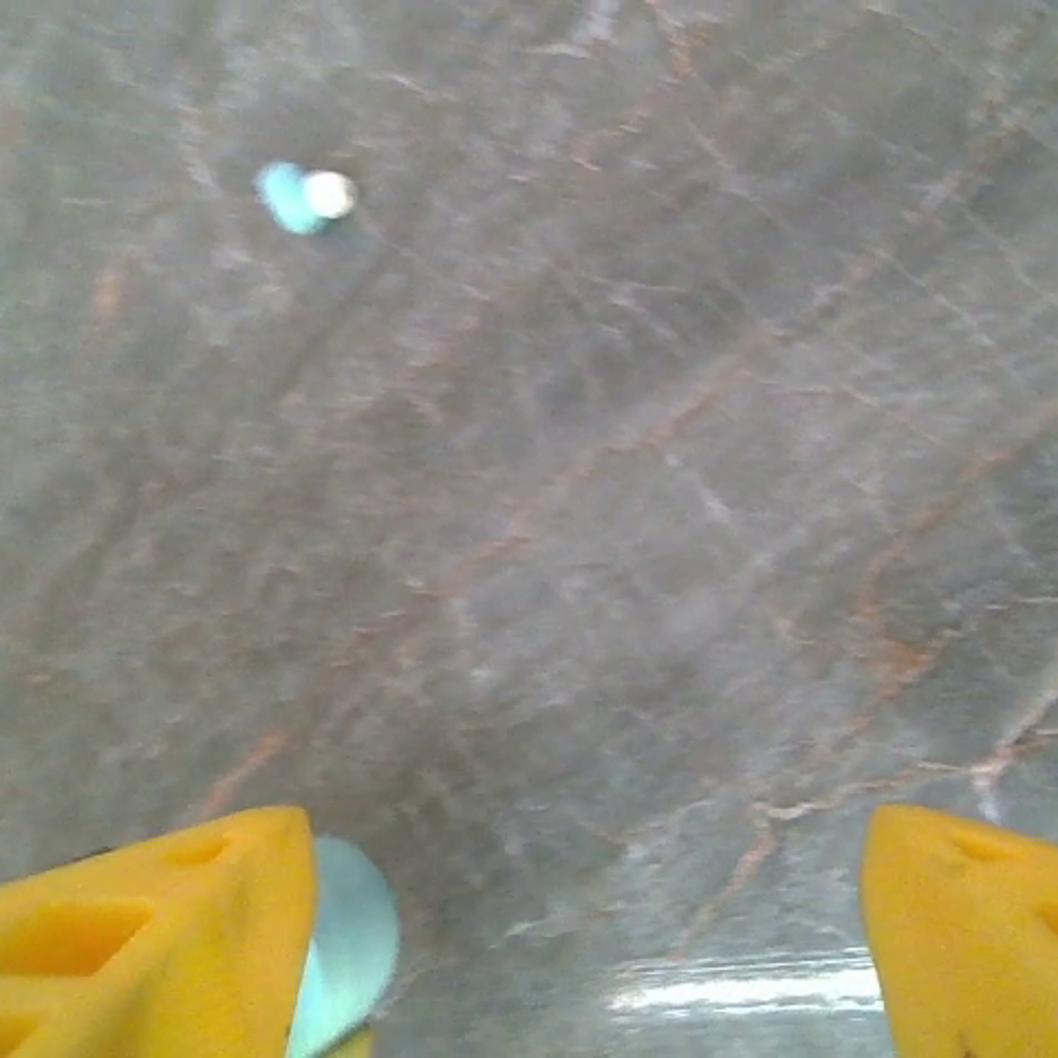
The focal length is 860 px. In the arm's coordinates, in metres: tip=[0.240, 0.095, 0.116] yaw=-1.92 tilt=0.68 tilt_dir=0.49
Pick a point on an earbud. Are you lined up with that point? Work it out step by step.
Earbud: pixel (303, 197)
Going straight down, the gripper lands at: (838, 677)
Error right in the image ~ -0.143 m
Error up in the image ~ 0.121 m
Image right, in the arm's axes = (cos(yaw), sin(yaw)) = (cos(-1.92), sin(-1.92)) = (-0.342, -0.940)
Image up, in the arm's axes = (-sin(yaw), cos(yaw)) = (0.940, -0.342)
Move = error right * image right + error up * image up = -0.143 * (-0.342, -0.940) + 0.121 * (0.940, -0.342) = (0.163, 0.093) m
Goal = tip + move = (0.240, 0.095) + (0.163, 0.093) = (0.403, 0.188) m
Distance to move = sqrt(0.163**2 + 0.093**2) = 0.188 m
Lined up (within 0.02 m)? 0.188 >= 0.02, so no
